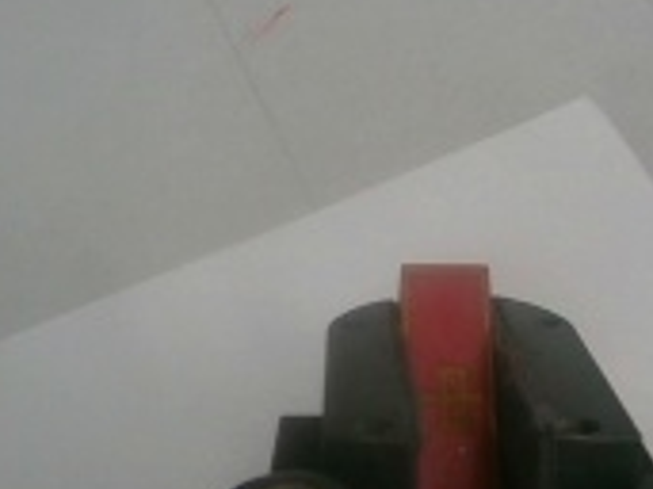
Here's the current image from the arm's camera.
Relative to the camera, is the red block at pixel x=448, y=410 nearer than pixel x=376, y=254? Yes.
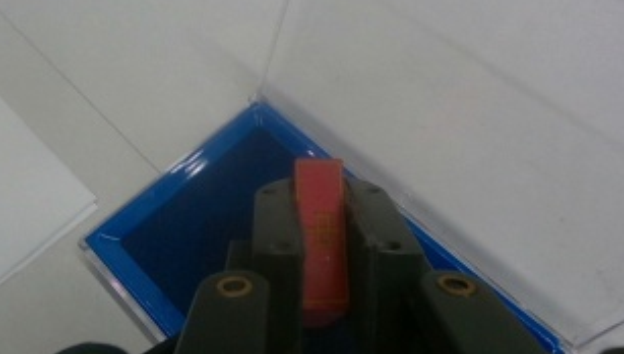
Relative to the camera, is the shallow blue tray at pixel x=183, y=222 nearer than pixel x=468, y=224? Yes.
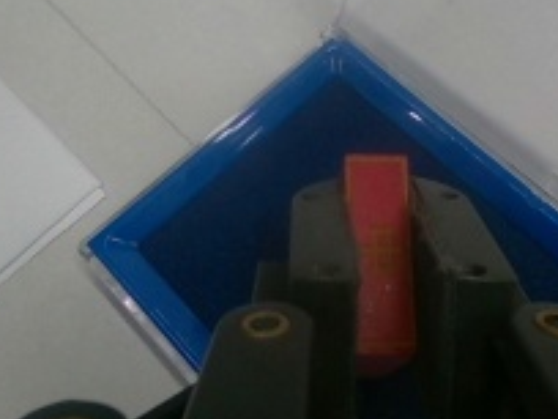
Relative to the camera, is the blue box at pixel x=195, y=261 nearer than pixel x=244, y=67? Yes.
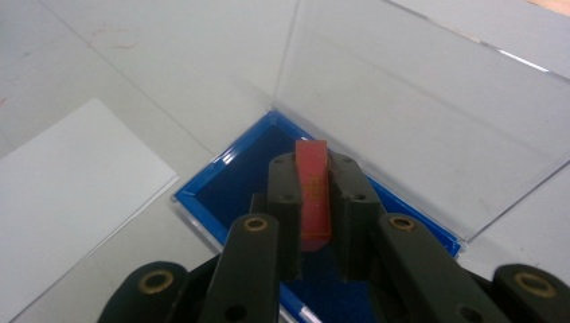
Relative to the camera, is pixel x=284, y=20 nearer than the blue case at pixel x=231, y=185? No.
